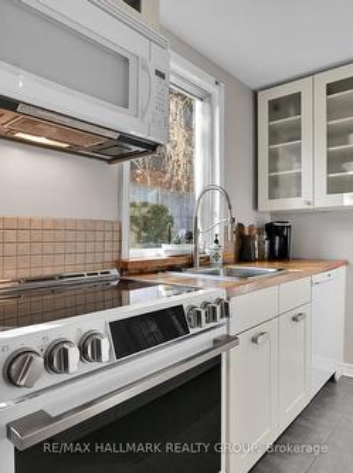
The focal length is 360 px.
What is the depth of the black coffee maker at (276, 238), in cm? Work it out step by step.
Edge pixels: (278, 221), (278, 260)
Physical span ≈ 31.3 cm
Span in pixels = 260 − 221 = 39 px
Distance from the camera = focal length × physical span ÷ span in pixels = 360 × 31.3 ÷ 39 = 288.9 cm
